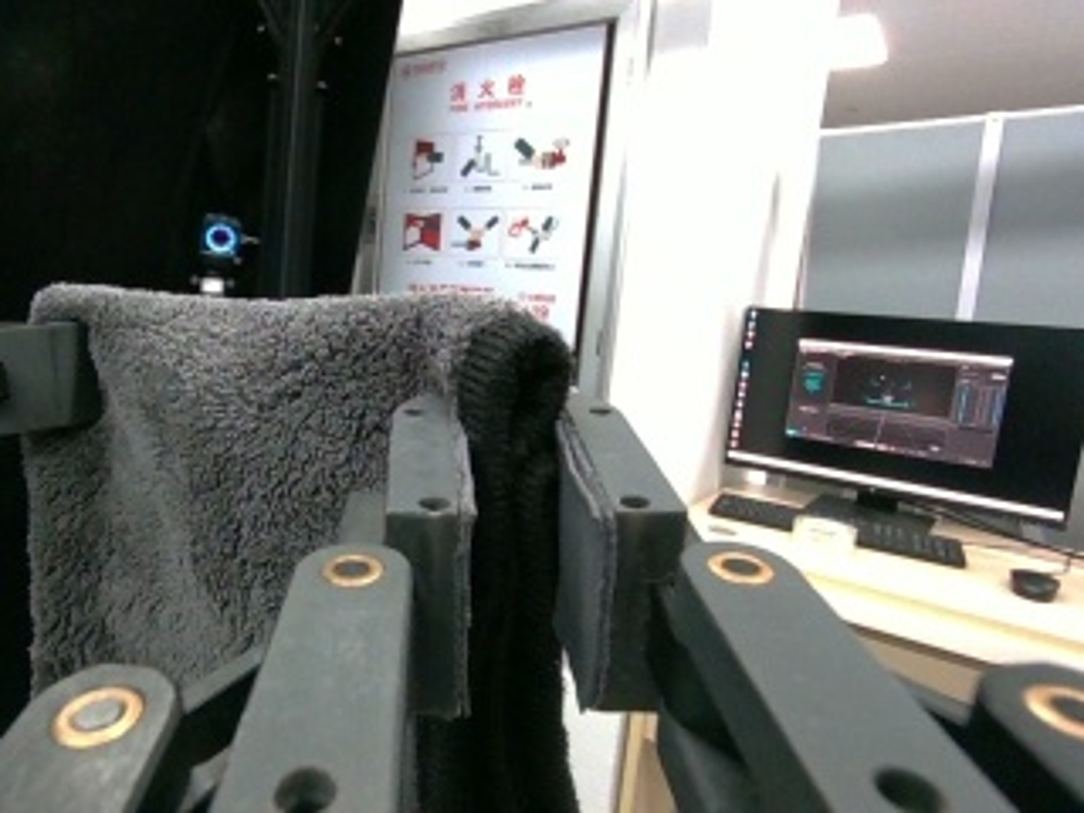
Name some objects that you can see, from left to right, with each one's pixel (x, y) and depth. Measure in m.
black camera: [221, 238], 1.447 m
fire hydrant instruction sign: [489, 157], 1.497 m
black keyboard: [875, 536], 1.355 m
black computer mouse: [1031, 584], 1.164 m

